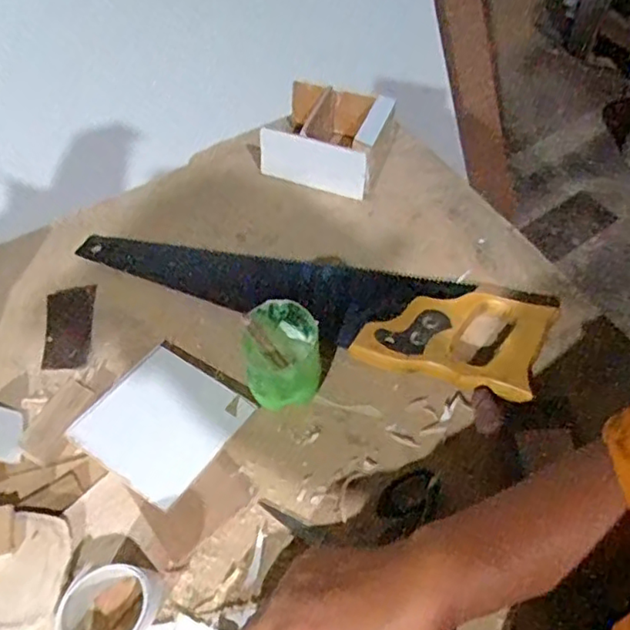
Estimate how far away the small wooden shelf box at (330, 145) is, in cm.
63.0
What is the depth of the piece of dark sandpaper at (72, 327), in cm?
53.3
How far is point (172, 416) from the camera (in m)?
0.462
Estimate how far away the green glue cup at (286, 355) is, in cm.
46.7
